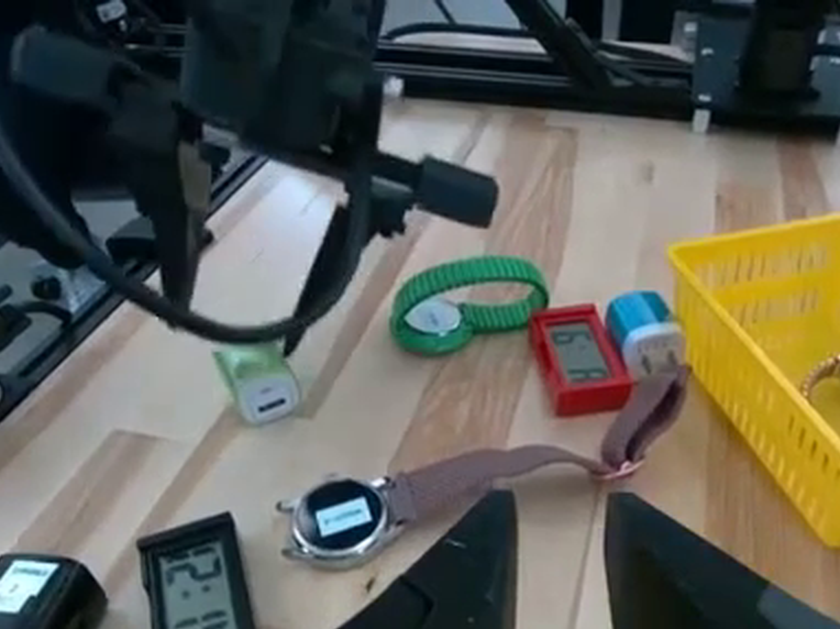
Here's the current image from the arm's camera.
Suppose the camera were aimed squarely at the green watch. Which way, left or right, should it pan to center the red gadget? Right.
If this photo were printed as a transparency, would the red gadget appear on the left or right when viewed face-up? Right.
Suppose the red gadget exactly fills one box and the yellow basket near column 808, row 289 exactly fills another. Which box holds the yellow basket near column 808, row 289, the bigger box or the smaller box? The bigger box.
If you need the shorter item, which of the green watch or the yellow basket near column 808, row 289 should you not choose? The yellow basket.
In a top-bottom mirrored copy of this photo, which side shows the yellow basket near column 808, row 289, left or right? Right.
